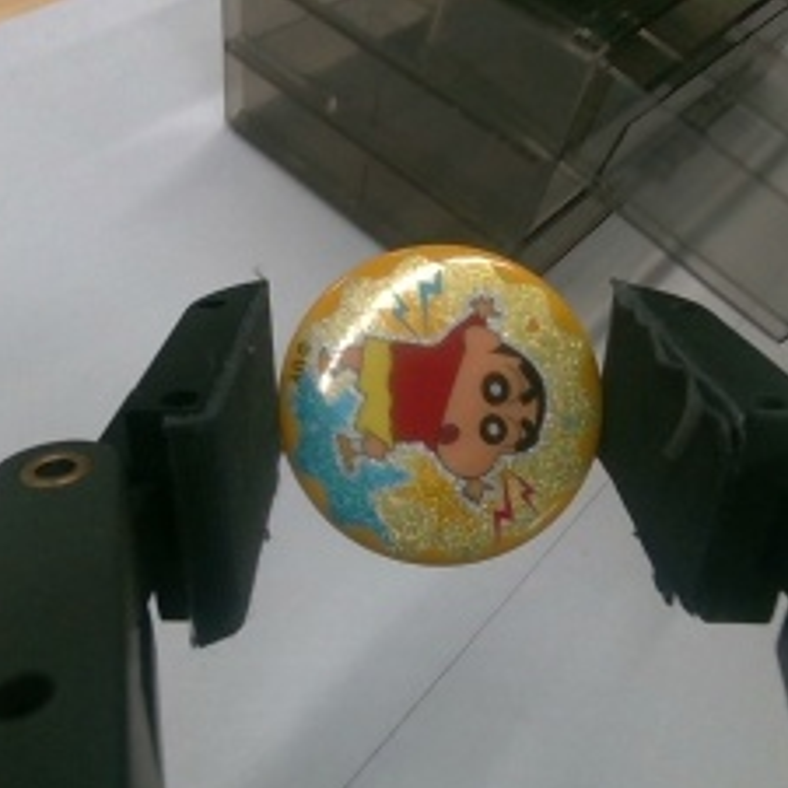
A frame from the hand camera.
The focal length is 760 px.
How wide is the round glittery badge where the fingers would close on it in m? Approx. 0.039 meters.
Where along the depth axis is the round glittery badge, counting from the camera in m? Approx. 0.091 meters.
